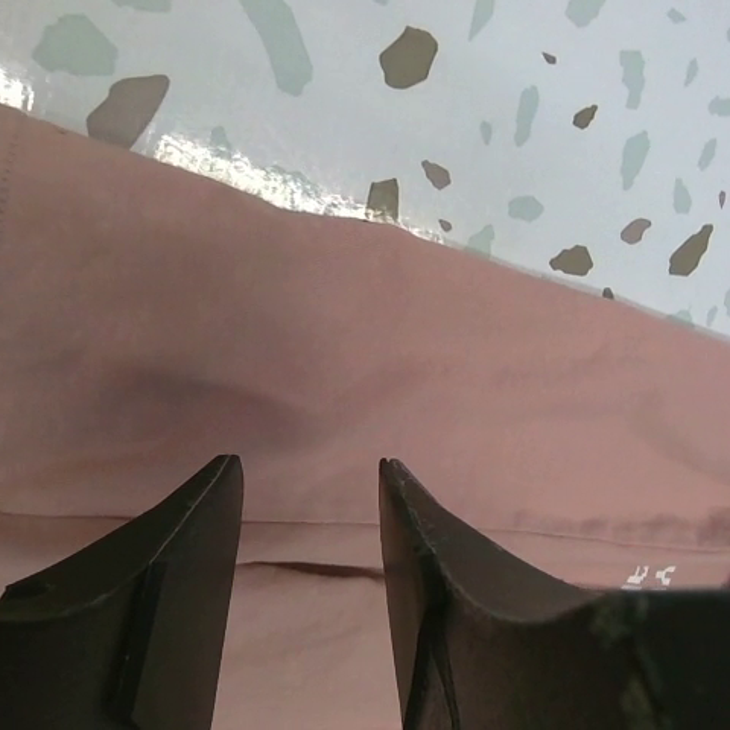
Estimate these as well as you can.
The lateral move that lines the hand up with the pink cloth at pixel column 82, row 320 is 5.9 centimeters to the left.
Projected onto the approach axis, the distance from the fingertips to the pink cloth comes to 3.2 centimeters.
